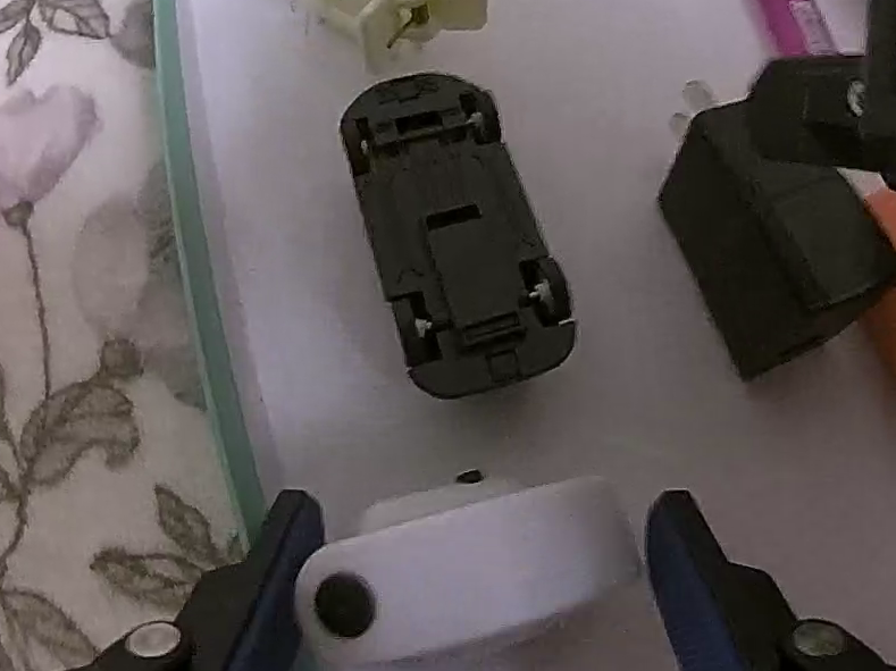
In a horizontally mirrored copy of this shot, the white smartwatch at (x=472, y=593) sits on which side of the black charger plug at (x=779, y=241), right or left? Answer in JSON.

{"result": "right"}

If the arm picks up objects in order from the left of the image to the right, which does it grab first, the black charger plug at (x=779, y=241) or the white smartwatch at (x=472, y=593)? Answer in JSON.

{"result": "the white smartwatch"}

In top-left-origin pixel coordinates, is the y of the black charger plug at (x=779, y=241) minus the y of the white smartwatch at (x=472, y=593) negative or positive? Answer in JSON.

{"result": "negative"}

